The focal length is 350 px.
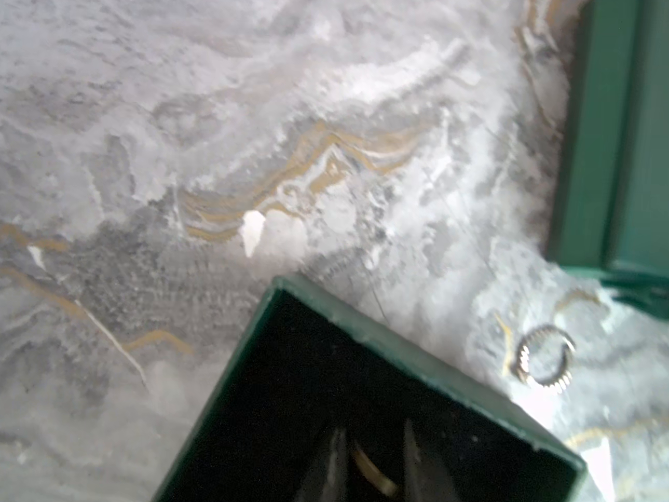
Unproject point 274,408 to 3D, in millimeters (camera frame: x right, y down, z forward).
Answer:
(-17, 43, 107)

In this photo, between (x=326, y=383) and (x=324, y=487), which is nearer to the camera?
(x=324, y=487)

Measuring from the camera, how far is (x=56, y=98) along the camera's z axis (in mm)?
112

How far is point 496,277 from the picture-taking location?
105 mm

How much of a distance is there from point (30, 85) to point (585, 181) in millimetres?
158

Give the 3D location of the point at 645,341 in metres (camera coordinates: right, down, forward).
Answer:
(0.101, 0.028, 0.103)

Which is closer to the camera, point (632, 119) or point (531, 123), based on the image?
point (632, 119)

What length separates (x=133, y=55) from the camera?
111 millimetres

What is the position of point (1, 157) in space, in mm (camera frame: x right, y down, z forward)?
(-95, -26, 112)

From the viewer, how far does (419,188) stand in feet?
0.349

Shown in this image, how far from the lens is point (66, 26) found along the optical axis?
0.111 metres

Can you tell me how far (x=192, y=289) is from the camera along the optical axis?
0.360ft

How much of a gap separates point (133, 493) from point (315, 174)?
101mm

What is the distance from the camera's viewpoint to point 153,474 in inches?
4.34

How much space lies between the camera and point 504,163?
4.13 inches

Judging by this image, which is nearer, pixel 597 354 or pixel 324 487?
pixel 324 487

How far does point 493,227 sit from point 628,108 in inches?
1.76

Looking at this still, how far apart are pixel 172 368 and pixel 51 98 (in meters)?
0.082

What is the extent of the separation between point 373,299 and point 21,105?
0.116 metres

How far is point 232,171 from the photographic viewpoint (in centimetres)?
10.9

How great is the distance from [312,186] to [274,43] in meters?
0.043
